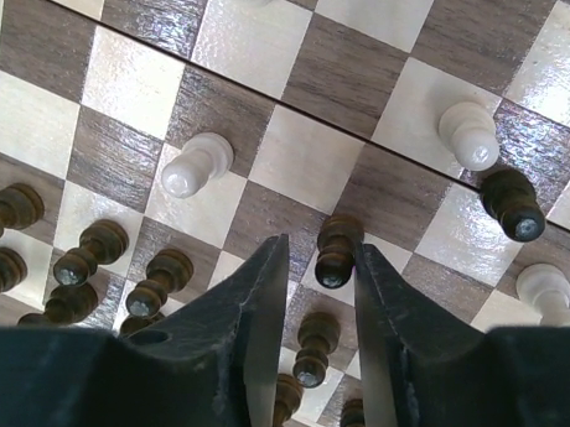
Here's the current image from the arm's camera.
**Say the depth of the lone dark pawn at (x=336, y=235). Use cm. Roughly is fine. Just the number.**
15

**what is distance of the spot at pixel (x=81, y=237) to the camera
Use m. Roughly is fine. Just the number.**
0.18

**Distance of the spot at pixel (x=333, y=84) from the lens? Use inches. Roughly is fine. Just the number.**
6

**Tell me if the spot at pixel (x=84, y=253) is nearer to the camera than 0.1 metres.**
no

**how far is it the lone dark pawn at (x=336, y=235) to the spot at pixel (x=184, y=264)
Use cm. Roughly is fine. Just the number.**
6

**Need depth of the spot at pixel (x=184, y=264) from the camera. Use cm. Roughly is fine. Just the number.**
18

